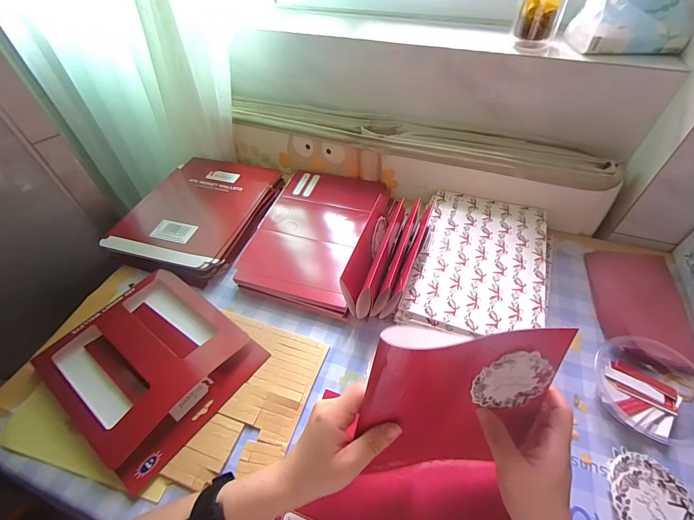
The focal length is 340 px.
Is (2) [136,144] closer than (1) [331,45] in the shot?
No

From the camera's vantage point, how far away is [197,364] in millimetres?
414

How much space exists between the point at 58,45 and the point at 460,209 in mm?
815

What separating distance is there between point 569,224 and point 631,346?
226 millimetres

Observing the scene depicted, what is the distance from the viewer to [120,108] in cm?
69.5

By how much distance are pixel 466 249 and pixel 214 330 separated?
0.377 m

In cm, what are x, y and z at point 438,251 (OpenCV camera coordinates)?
(13.4, -1.2, 50.5)

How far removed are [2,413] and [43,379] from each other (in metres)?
0.049

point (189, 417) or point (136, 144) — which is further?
point (136, 144)

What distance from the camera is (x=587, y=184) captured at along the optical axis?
0.509 meters

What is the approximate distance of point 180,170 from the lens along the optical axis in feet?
2.254

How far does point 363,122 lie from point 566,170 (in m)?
0.343

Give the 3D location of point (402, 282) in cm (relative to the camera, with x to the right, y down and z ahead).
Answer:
(7.6, 3.1, 46.6)

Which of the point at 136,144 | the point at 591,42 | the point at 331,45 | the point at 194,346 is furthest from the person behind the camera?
the point at 136,144

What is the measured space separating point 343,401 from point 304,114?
54.9 cm

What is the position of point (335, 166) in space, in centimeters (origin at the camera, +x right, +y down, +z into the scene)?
(-2.1, -17.6, 64.8)

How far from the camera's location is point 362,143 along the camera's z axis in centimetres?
59.3

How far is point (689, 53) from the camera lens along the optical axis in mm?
466

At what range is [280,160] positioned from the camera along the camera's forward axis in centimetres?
68.7

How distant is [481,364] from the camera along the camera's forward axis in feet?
0.913

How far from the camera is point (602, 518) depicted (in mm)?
331

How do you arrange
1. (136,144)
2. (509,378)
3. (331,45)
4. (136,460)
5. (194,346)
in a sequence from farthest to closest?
(136,144)
(331,45)
(194,346)
(136,460)
(509,378)

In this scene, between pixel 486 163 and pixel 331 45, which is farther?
pixel 331 45
